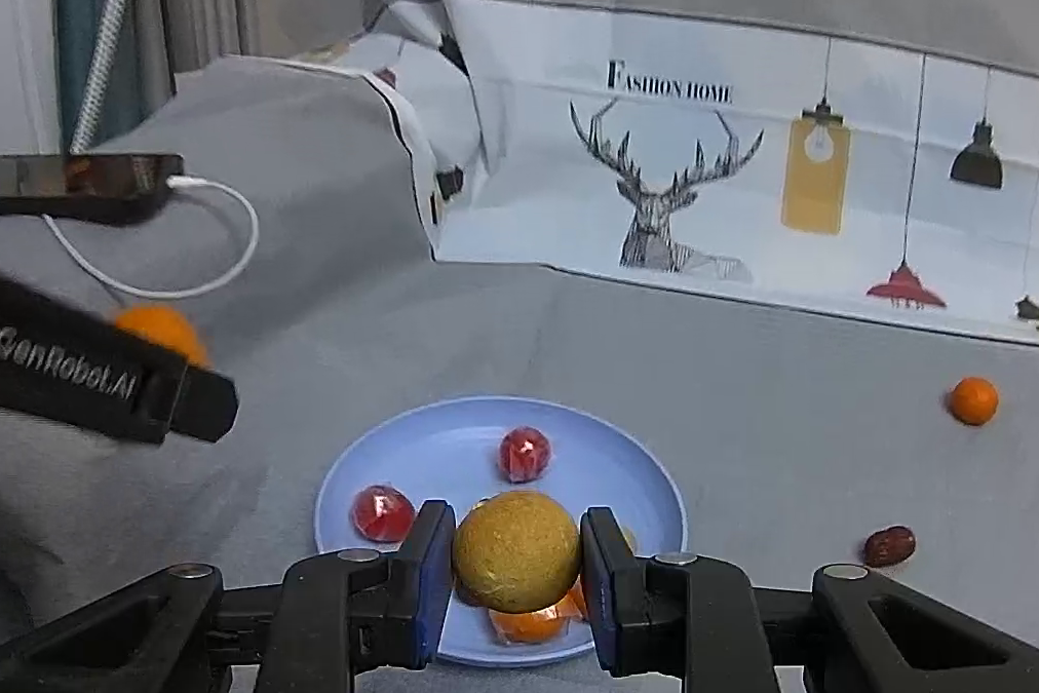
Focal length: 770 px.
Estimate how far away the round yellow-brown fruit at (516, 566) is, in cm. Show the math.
True size ≈ 2.2 cm
Edge pixels: (516, 491), (516, 614)
Size in the image = 614 - 491 = 123 px
Depth = focal length × true size / size in the image = 770 × 2.2 / 123 = 13.8 cm
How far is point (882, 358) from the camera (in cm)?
57.4
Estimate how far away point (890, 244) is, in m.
0.685
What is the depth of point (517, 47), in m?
0.730
